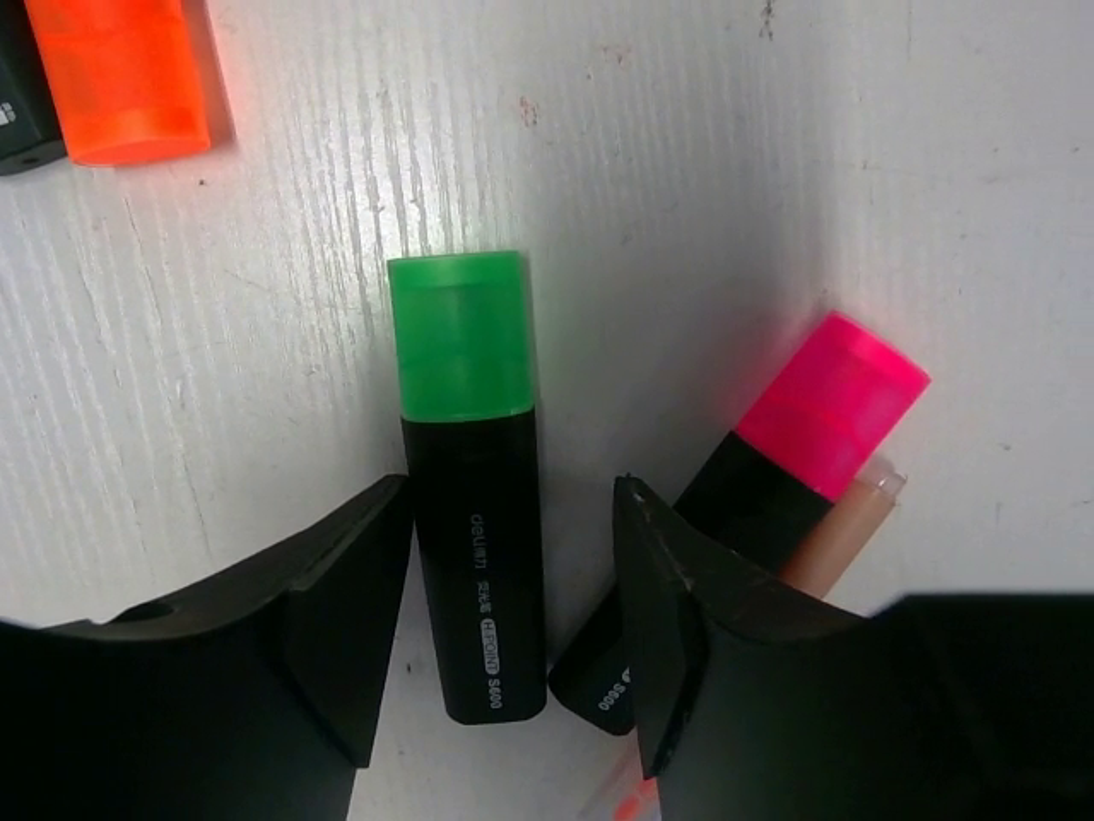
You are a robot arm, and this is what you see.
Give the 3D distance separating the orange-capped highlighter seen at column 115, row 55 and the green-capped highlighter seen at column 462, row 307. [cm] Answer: Just about 8 centimeters.
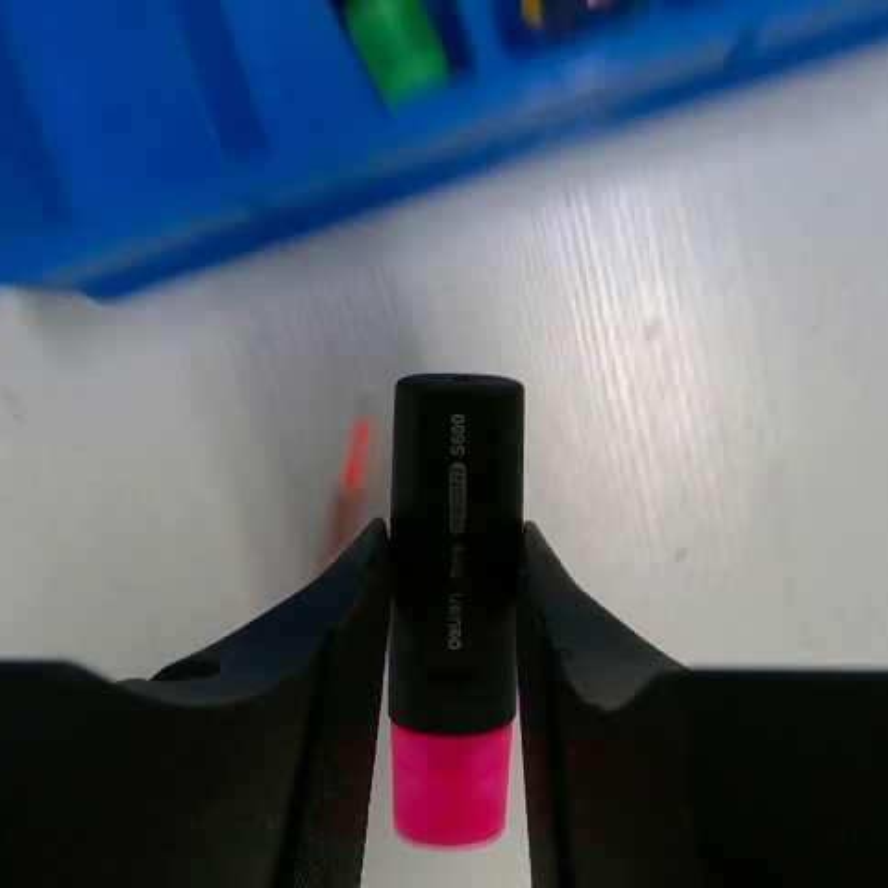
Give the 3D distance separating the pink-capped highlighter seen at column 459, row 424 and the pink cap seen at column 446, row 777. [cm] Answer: Just about 7 centimeters.
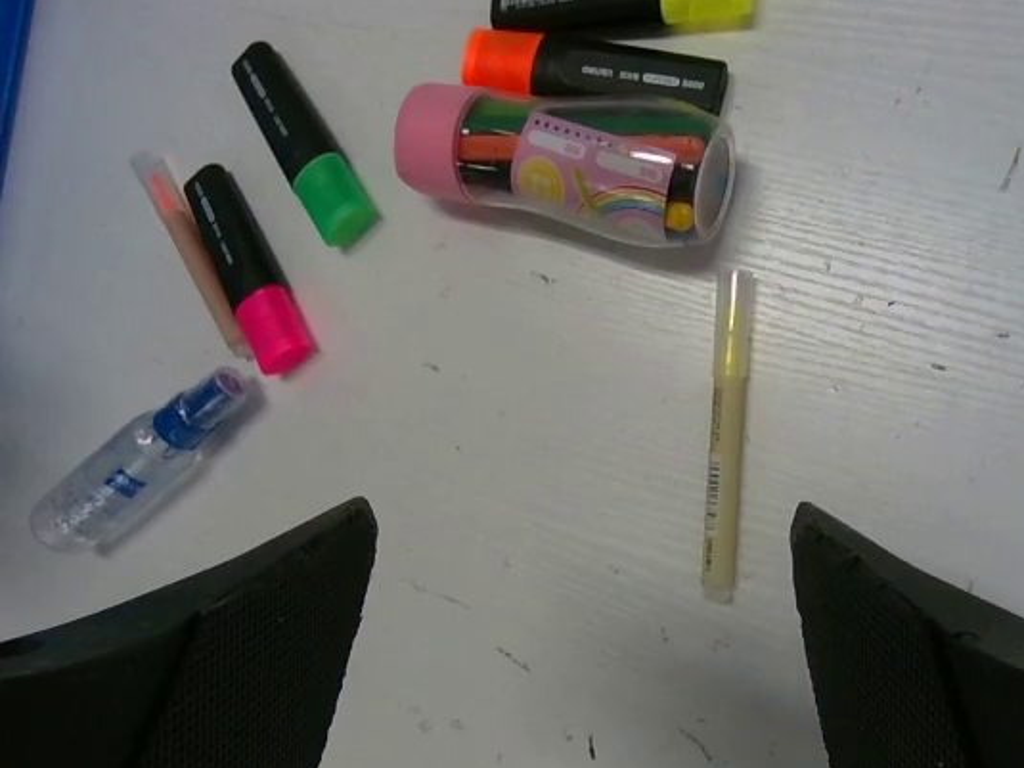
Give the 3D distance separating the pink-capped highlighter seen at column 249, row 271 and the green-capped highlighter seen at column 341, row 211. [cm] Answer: Just about 5 centimeters.
